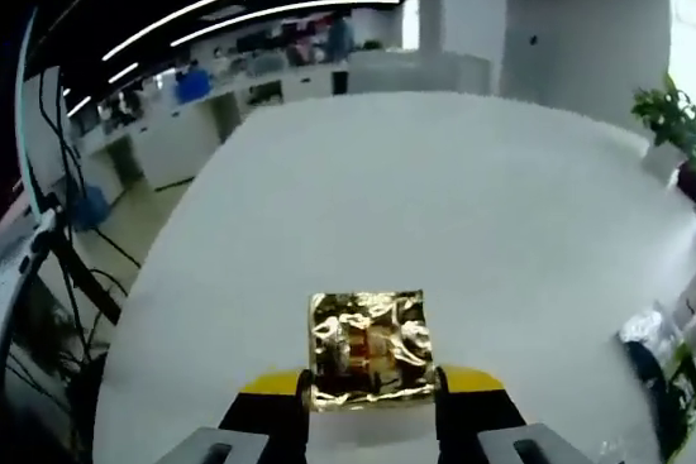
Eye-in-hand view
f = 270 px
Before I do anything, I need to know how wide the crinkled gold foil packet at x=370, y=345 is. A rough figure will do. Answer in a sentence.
A grasp on the crinkled gold foil packet at x=370, y=345 requires a jaw opening of about 6 cm.

